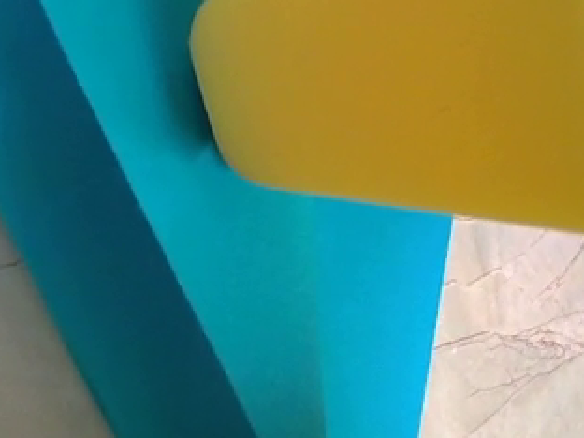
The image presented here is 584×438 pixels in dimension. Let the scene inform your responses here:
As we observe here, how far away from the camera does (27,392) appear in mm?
80

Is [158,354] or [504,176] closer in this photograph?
[504,176]

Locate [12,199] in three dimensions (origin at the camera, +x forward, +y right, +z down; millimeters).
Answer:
(77, -29, -2)

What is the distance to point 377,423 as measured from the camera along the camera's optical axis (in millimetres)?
108

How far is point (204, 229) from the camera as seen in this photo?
8.2 centimetres

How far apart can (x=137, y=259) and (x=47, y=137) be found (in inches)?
0.64

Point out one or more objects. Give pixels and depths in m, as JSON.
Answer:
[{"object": "creased paper", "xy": [216, 240], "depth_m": 0.083}]

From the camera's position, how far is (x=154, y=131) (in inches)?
3.03

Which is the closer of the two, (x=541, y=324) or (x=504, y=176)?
(x=504, y=176)

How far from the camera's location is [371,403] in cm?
10.7

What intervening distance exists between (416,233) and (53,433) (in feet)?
0.196

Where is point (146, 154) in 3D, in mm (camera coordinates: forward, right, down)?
(77, -15, -7)

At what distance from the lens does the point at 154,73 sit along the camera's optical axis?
7.6 cm

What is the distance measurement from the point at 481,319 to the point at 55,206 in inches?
3.54

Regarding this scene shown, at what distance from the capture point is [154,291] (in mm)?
85

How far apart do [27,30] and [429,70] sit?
0.146 feet

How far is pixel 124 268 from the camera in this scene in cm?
8.3

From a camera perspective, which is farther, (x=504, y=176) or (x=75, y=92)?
(x=75, y=92)
